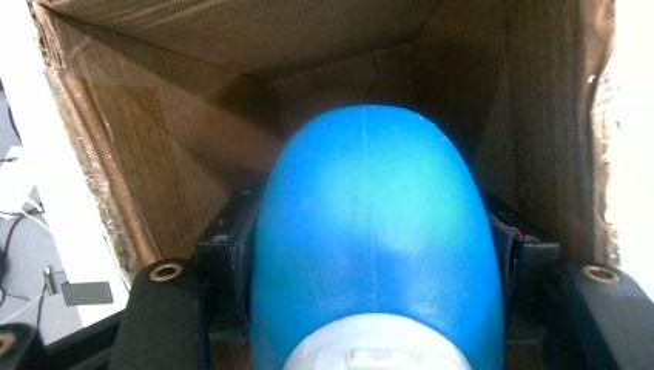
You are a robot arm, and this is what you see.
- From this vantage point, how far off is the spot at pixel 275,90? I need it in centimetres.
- around 21.3 cm
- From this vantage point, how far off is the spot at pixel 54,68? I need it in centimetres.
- around 6.3 cm
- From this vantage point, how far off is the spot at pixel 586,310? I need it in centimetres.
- around 5.3 cm
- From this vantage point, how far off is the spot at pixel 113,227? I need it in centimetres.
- around 7.1 cm
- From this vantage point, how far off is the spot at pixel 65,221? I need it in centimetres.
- around 27.7 cm
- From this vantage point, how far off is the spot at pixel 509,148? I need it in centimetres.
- around 9.3 cm
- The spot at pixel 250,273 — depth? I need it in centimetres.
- around 7.6 cm
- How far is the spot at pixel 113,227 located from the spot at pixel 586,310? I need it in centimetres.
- around 9.0 cm
